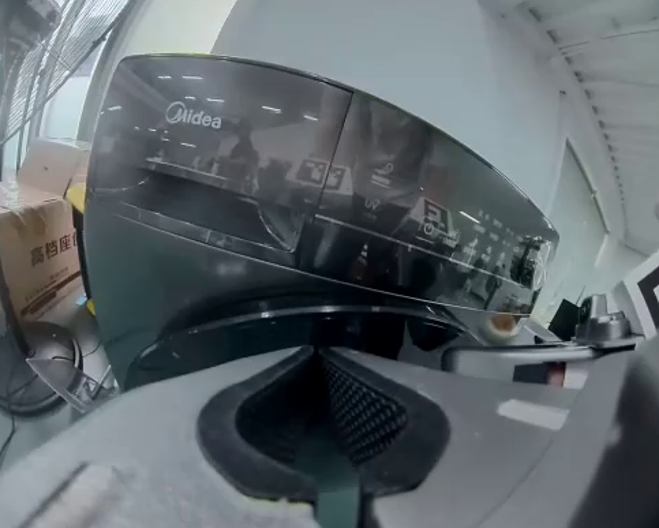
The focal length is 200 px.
> Tell me the distance between the camera and the glossy control panel @ (418, 210).
around 14.0 centimeters
> Which is at less depth: the spot at (459, 280) or the spot at (397, 124)?
the spot at (397, 124)
> How far away does the spot at (296, 193) sit from the point where this was shot?
around 12.4 centimeters
> closer to camera: the spot at (235, 272) or the spot at (313, 135)?
the spot at (313, 135)
> Estimate the camera's range to the spot at (238, 272).
around 14.0 centimeters
> depth of the spot at (269, 284)
around 14.7 centimeters
